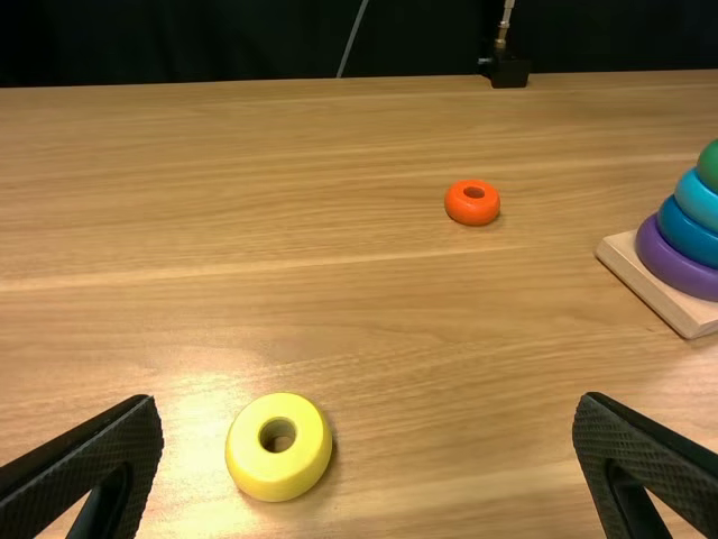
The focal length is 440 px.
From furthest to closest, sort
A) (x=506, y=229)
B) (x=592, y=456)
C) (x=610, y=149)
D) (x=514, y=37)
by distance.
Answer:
(x=514, y=37)
(x=610, y=149)
(x=506, y=229)
(x=592, y=456)

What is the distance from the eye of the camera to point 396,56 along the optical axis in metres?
0.684

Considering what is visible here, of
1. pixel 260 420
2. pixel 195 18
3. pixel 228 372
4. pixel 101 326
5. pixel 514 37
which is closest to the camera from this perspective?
pixel 260 420

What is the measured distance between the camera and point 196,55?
648 mm

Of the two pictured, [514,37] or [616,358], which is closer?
[616,358]

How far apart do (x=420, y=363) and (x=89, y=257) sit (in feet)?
0.795

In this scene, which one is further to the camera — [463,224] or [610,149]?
[610,149]

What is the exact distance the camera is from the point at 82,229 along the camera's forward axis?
1.089 feet

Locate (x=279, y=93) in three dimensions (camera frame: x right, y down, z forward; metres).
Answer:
(-0.100, -0.210, 0.530)

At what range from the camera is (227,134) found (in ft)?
1.478

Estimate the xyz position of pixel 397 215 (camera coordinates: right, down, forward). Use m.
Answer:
(0.028, -0.042, 0.354)

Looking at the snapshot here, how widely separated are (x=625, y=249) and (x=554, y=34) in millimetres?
555

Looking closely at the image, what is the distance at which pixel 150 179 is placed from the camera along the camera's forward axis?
38.5 centimetres

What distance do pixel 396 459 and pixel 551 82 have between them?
0.555 metres

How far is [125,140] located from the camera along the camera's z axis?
43.5 centimetres

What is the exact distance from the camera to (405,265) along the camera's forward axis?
1.020 feet

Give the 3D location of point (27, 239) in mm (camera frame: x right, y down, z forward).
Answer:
(-248, -20, 322)

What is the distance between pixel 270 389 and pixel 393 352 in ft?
0.236

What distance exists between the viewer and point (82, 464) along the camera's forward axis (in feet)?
0.207

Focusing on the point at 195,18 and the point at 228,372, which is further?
the point at 195,18

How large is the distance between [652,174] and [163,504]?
466 mm

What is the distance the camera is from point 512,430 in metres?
0.221

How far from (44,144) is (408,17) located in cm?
51.0
